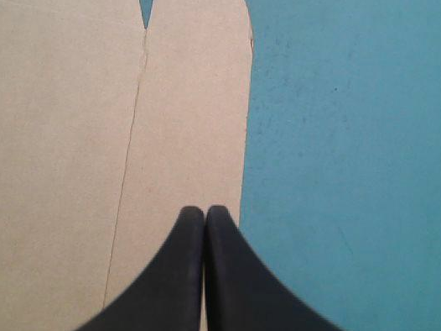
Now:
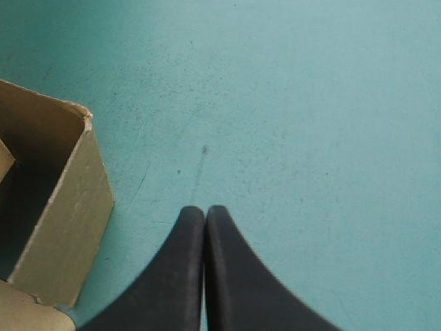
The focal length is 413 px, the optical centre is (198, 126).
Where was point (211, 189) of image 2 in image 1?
[202, 109]
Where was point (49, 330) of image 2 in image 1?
[21, 263]
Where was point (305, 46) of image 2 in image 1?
out of view
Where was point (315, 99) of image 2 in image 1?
out of view
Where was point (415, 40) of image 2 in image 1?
out of view
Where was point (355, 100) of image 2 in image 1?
[376, 0]
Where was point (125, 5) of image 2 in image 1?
out of view
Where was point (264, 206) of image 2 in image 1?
[262, 127]
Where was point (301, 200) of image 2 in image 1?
[305, 120]
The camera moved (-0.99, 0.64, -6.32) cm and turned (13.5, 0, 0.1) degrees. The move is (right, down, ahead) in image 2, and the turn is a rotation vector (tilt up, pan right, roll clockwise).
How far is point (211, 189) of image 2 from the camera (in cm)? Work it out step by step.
Same point in image 1: (202, 109)
Lens distortion: small
Corrected for the turn = (202, 109) rotated by (-13.5, 0, -0.1) degrees = (202, 207)
Disparity in y = 207 - 189 = 18 px
Pixels from centre = 207 - 126 = 81 px
Depth = (focal length · move down - pixels from centre · move ahead) / disparity = (413 · 0.64 - 81 · (-6.32)) / 18 = (264.32 - (-511.92)) / 18 = 776.24 / 18 = 43.1 cm
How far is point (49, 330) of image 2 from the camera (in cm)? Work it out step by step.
Same point in image 1: (21, 263)
Lens distortion: small
Corrected for the turn = (21, 263) rotated by (-13.5, 0, -0.1) degrees = (1, 383)
Disparity in y = 383 - 330 = 53 px
Pixels from centre = 383 - 126 = 257 px
Depth = (focal length · move down - pixels from centre · move ahead) / disparity = (413 · 0.64 - 257 · (-6.32)) / 53 = (264.32 - (-1624.24)) / 53 = 1888.56 / 53 = 35.6 cm
